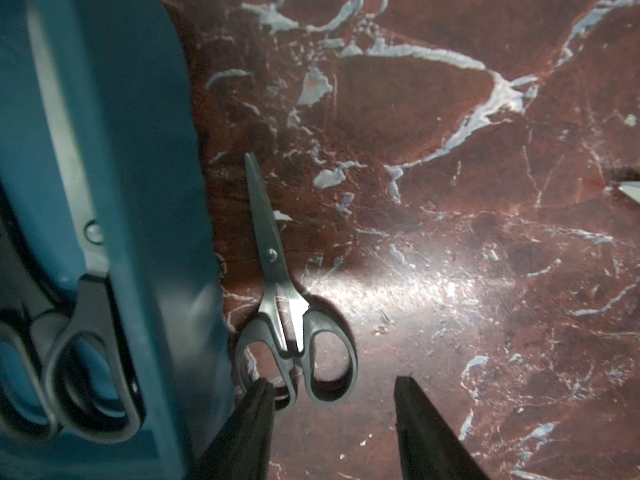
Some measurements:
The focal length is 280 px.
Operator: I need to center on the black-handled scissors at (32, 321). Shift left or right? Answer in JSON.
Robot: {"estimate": "left"}
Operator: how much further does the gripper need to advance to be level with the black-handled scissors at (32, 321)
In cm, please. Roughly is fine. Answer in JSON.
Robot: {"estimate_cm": 3}
